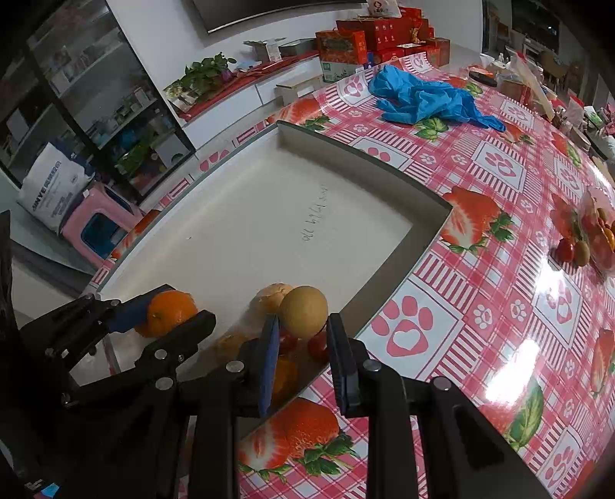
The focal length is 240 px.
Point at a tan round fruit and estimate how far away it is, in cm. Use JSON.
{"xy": [304, 311], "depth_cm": 11.1}
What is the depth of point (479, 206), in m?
0.178
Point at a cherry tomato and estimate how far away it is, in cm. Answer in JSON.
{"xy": [317, 345], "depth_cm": 14.3}
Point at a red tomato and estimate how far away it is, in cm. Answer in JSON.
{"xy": [291, 345], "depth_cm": 14.7}
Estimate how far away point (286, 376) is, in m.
0.128
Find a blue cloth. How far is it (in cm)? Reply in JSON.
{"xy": [417, 99], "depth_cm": 23.8}
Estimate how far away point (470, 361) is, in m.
0.127
